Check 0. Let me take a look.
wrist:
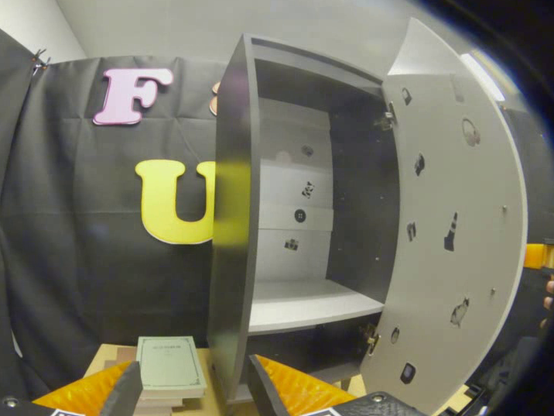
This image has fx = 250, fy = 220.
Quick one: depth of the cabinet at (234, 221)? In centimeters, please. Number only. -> 47.0
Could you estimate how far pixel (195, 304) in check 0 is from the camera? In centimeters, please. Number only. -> 79.2
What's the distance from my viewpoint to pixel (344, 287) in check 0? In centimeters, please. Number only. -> 70.3
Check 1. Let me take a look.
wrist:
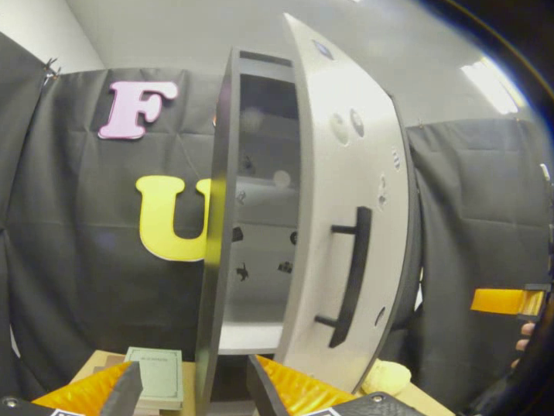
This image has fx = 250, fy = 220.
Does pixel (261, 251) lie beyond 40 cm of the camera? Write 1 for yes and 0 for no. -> 1
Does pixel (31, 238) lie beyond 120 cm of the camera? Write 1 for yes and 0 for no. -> 0
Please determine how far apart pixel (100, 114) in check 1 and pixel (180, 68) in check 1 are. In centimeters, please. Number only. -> 44.2
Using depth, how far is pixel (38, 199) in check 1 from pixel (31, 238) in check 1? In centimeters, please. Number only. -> 17.4
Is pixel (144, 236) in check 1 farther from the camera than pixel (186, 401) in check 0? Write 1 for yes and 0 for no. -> 1
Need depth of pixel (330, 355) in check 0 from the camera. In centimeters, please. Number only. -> 59.9
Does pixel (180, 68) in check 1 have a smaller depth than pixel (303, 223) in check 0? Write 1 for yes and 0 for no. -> 0
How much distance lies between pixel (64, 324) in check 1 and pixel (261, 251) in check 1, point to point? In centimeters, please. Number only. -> 81.3
